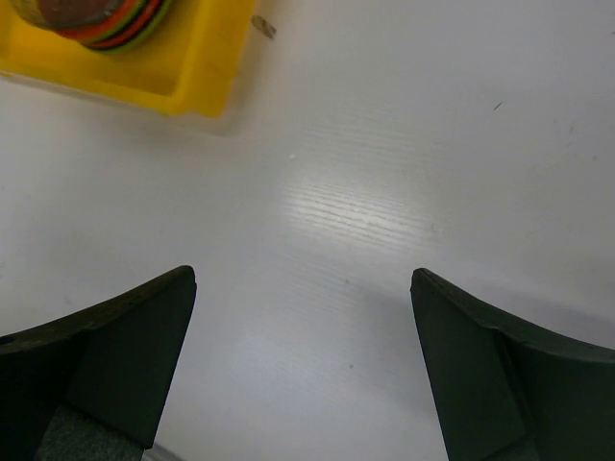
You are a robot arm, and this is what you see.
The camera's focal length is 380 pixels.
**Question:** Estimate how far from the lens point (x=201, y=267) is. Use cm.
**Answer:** 33.2

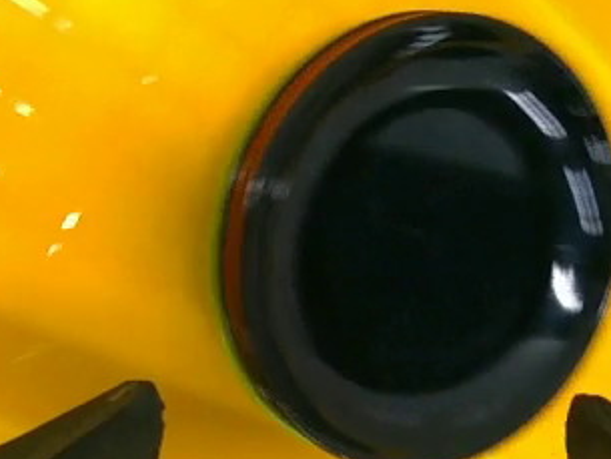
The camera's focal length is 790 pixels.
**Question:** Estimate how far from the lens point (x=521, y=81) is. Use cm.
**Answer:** 24.7

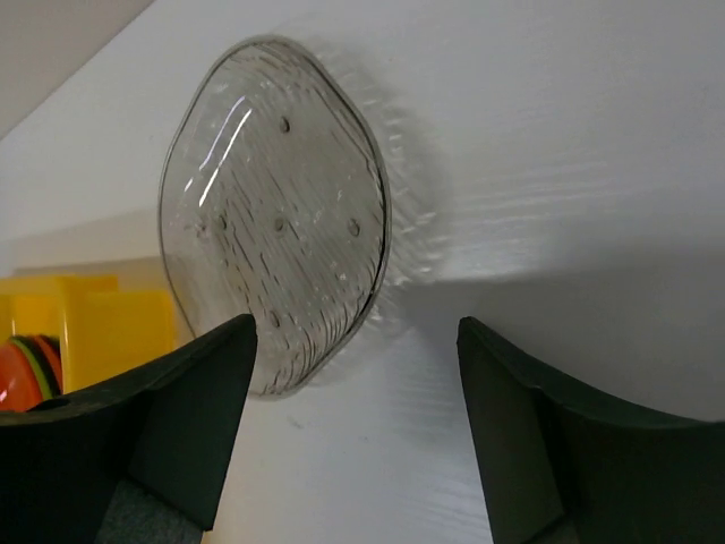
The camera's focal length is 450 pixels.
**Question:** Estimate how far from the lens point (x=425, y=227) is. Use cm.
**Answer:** 15.8

